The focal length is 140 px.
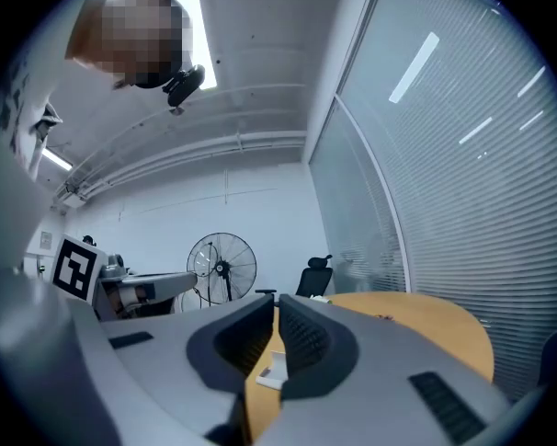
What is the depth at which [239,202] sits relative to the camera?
2.122 metres

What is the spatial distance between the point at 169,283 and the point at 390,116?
1.146 m

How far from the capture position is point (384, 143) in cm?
67.3

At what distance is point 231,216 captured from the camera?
2.056 meters

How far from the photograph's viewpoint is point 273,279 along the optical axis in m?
1.823

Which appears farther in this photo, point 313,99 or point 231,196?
point 231,196

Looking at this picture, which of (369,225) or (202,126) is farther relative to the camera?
(202,126)

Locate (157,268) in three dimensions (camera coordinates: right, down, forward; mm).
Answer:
(-1987, 742, 1781)

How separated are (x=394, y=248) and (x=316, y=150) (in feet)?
4.975

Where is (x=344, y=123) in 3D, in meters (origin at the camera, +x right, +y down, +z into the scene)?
(0.588, -0.899, 1.029)

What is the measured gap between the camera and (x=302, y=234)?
1979 millimetres

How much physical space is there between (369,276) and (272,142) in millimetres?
2130

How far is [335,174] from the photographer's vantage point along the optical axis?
137.2cm

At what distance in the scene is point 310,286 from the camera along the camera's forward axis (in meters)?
1.398

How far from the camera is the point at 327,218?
1686 millimetres

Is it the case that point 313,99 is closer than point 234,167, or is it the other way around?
point 313,99

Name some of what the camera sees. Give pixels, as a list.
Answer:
- table [425, 325]
- case [273, 369]

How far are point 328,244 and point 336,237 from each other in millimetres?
247
